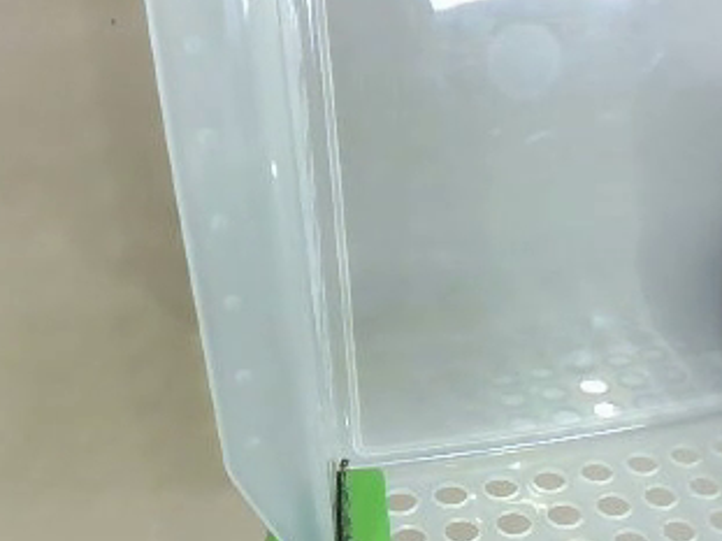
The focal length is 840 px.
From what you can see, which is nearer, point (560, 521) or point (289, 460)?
point (289, 460)

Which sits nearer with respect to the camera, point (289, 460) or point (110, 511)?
point (289, 460)

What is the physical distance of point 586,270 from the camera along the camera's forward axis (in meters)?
0.189

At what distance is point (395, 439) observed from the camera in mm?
204

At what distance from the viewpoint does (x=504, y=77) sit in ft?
0.547

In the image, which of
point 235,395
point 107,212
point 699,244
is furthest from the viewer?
point 699,244

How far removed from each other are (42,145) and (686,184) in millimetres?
141

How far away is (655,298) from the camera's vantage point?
0.639ft

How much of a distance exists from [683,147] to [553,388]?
6.6 centimetres

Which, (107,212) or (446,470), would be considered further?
(446,470)

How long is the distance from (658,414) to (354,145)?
11.0 centimetres

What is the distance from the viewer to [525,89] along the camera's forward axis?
168mm

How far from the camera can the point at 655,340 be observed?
20.0cm

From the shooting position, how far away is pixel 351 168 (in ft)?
0.563

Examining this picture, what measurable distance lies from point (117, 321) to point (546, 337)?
0.099 meters

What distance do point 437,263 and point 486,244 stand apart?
1.1 cm

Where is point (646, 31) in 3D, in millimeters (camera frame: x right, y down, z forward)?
(61, -50, 165)

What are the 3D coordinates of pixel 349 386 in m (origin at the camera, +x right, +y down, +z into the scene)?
(-0.003, 0.027, 0.194)

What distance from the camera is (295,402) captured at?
102 millimetres

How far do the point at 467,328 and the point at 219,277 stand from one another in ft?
0.355

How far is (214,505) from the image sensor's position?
0.208 metres

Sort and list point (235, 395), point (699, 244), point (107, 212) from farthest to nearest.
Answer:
point (699, 244), point (107, 212), point (235, 395)

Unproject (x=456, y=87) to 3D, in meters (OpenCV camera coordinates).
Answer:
(0.019, -0.037, 0.166)
